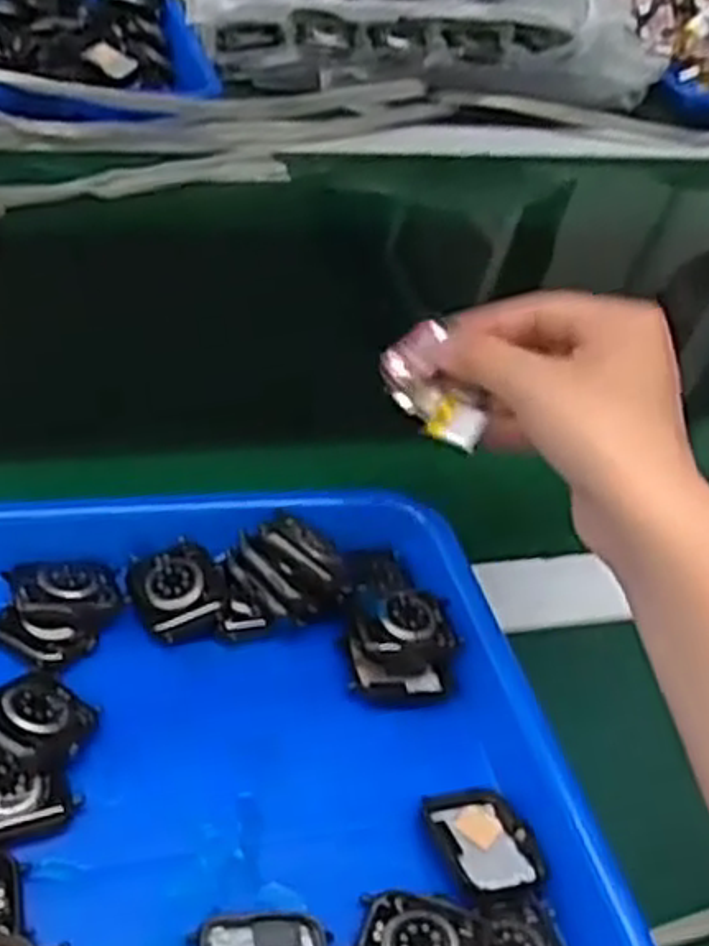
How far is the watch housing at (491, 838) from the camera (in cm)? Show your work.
Endpoints: (460, 792), (512, 896)
Physical size ≈ 4.1 cm
Size in the image = √((512 − 460)² + (896 − 792)²) = 116 px
Focal length ≈ 1070 px
Distance = focal length × physical size / size in the image = 1070 × 4.1 / 116 = 37.8 cm
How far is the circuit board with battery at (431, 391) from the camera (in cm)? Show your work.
Endpoints: (408, 332), (470, 453)
Physical size ≈ 5.7 cm
Size in the image = √((470 − 408)² + (453 − 332)²) = 136 px
Distance = focal length × physical size / size in the image = 1070 × 5.7 / 136 = 44.8 cm
